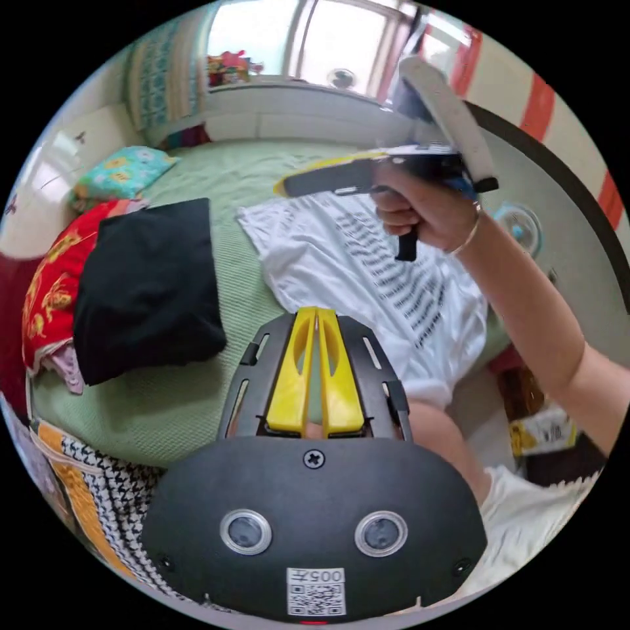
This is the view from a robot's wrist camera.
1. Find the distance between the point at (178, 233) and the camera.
31 cm
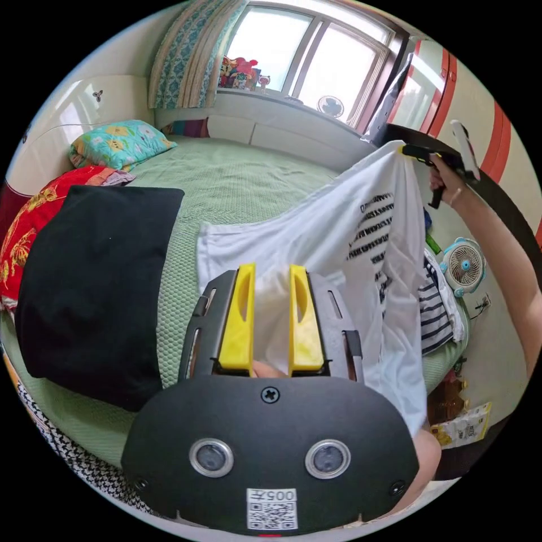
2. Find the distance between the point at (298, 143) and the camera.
124 cm
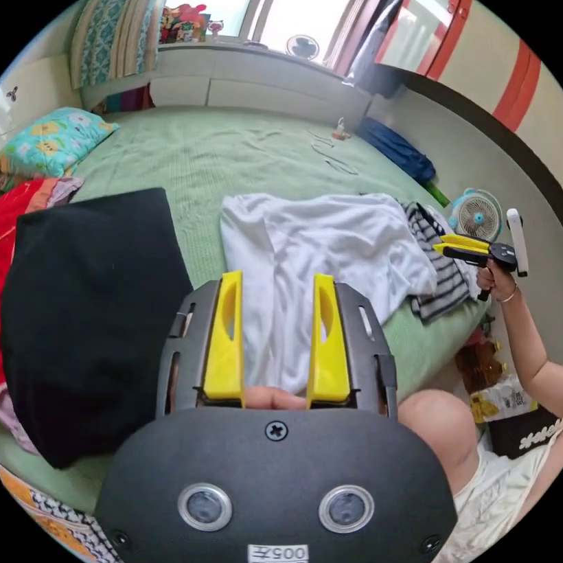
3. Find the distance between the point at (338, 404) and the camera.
6 cm
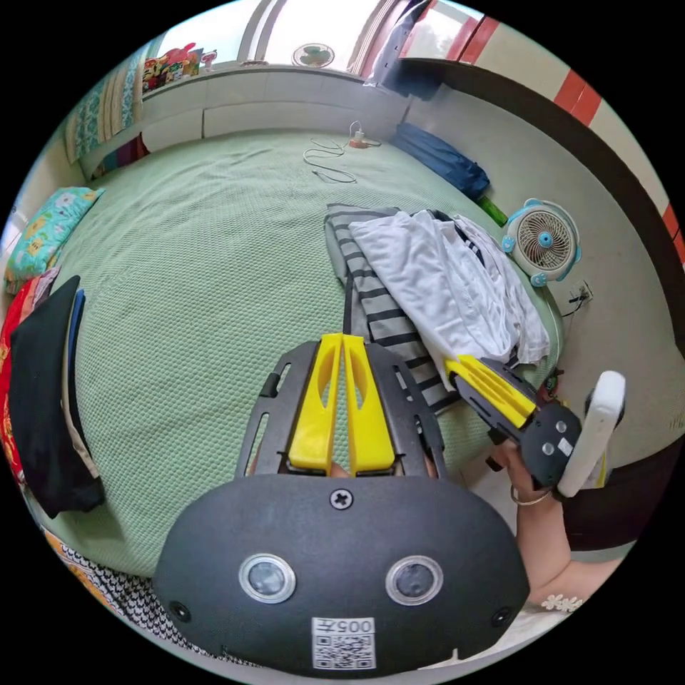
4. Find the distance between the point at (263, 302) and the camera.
31 cm
